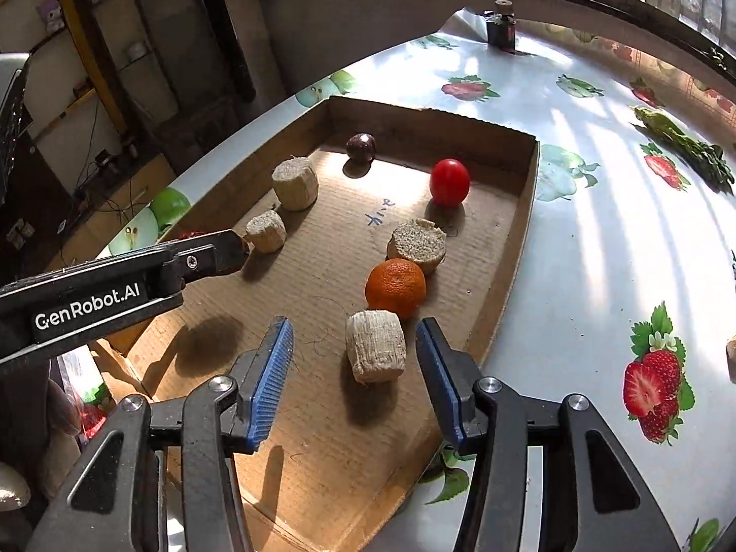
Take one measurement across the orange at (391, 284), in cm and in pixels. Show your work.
Real span ~ 3.0 cm
Endpoints: (369, 277), (425, 296)
Span in pixels = sqrt((425 - 369)**2 + (296 - 277)**2) = 59 px
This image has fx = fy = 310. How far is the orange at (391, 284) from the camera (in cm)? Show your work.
Depth = focal length * real span / span in pixels = 310 * 3.0 / 59 = 15.8 cm
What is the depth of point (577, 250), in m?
0.17
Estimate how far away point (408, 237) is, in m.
0.17
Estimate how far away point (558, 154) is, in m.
0.23
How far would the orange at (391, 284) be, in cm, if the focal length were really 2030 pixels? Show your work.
Depth = focal length * real span / span in pixels = 2030 * 3.0 / 59 = 103.2 cm
